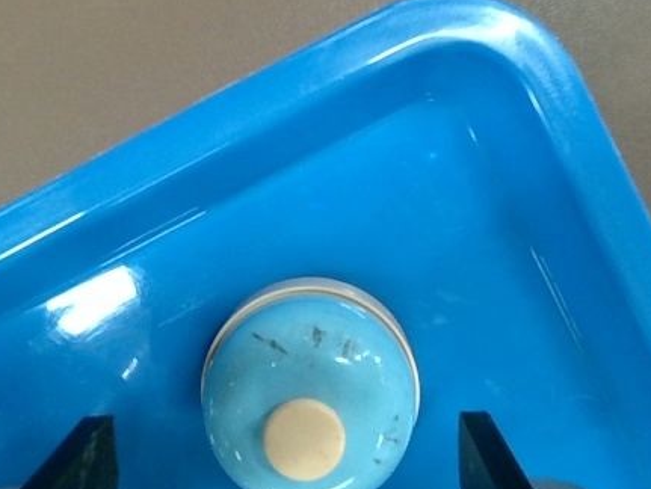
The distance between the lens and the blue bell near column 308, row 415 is 5.8 in.
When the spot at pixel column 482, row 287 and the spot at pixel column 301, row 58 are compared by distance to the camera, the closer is the spot at pixel column 301, row 58.
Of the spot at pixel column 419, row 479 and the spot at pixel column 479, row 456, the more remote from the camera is the spot at pixel column 419, row 479.
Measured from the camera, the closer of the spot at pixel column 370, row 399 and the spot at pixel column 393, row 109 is the spot at pixel column 370, row 399.
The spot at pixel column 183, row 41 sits 7.0 in from the camera.
